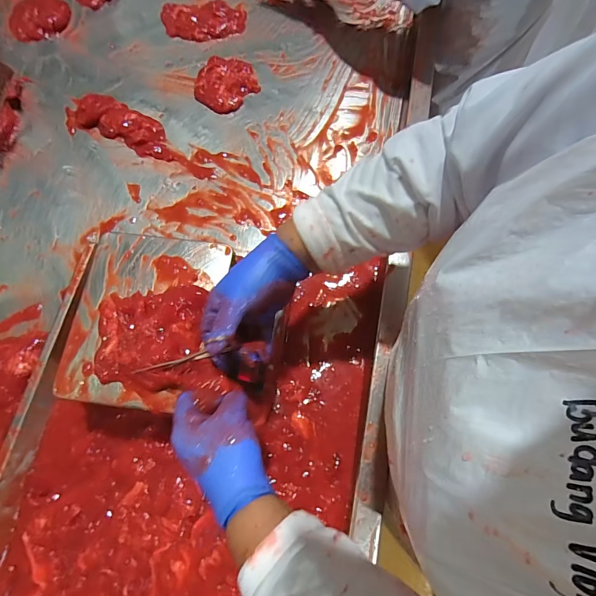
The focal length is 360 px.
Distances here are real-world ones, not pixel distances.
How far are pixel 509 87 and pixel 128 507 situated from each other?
644 millimetres

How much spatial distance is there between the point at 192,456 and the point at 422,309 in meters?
0.25

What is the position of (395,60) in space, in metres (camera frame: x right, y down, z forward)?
(0.197, -0.481, 0.725)

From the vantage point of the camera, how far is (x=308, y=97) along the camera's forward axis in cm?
71.4

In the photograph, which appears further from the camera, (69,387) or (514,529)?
(69,387)

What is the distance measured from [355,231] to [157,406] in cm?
30.6

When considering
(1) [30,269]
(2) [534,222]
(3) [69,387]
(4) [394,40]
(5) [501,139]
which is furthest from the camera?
(4) [394,40]

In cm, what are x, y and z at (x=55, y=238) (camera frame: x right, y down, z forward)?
(-43.2, -10.6, 63.7)

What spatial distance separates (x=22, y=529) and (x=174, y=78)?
820 millimetres

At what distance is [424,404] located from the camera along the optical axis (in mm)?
266

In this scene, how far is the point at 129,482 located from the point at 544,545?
506 millimetres

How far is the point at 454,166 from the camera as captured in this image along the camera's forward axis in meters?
0.32

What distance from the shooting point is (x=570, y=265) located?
7.24 inches

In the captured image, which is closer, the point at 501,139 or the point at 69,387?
the point at 501,139

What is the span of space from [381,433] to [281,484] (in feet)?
0.49

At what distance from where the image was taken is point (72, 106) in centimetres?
70.8

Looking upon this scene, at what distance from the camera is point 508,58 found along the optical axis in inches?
30.66

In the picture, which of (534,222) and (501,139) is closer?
(534,222)

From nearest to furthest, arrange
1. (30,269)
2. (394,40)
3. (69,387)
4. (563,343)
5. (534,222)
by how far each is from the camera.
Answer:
(563,343) → (534,222) → (69,387) → (30,269) → (394,40)

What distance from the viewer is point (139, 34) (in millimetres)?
764

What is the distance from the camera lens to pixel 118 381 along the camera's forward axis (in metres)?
0.43

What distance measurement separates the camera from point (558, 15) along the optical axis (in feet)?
2.27

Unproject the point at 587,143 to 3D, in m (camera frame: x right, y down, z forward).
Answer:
(0.167, -0.089, 0.207)
